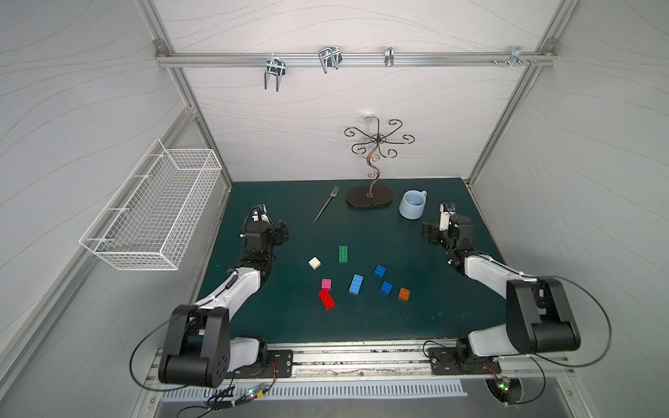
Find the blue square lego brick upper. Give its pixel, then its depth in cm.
(380, 270), 92.7 cm
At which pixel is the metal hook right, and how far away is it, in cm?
(516, 55), 78.6 cm
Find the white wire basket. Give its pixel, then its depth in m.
(149, 224), 0.688 m
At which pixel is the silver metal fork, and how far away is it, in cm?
(335, 191), 119.3 cm
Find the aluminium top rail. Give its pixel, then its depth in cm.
(162, 59), 78.0 cm
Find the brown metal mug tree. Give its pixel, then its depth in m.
(364, 196), 1.168 m
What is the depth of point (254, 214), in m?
0.749
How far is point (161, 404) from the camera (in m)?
0.698
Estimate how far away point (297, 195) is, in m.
1.183
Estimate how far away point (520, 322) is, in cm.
45.9
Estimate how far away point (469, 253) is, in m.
0.687
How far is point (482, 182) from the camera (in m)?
1.223
